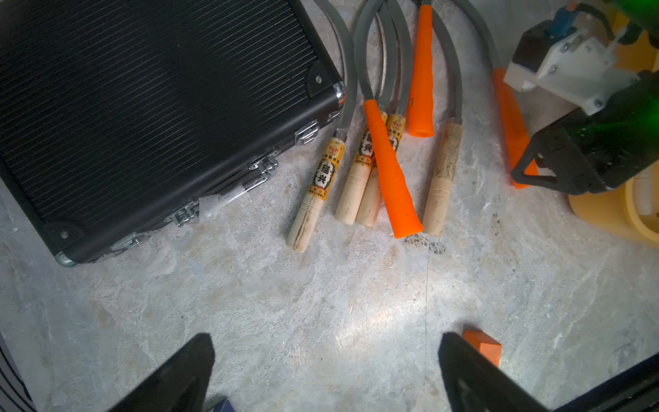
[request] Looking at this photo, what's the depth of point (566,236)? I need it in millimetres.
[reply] 313 mm.
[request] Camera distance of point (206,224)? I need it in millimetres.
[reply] 269 mm.
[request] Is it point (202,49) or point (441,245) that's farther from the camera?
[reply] Point (441,245).
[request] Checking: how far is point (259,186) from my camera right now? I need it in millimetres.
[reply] 273 mm.
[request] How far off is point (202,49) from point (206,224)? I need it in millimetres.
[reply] 165 mm.
